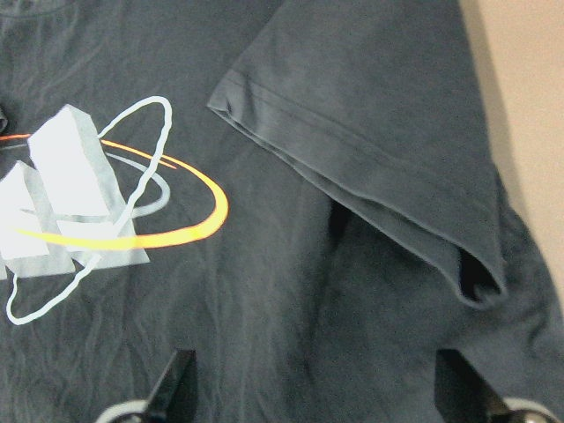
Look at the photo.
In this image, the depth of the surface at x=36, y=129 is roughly 0.281 m.
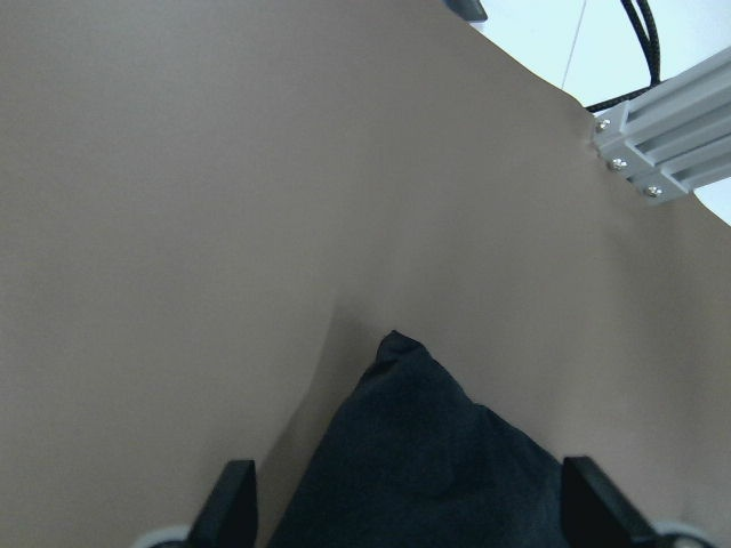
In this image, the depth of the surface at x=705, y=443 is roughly 0.325 m.
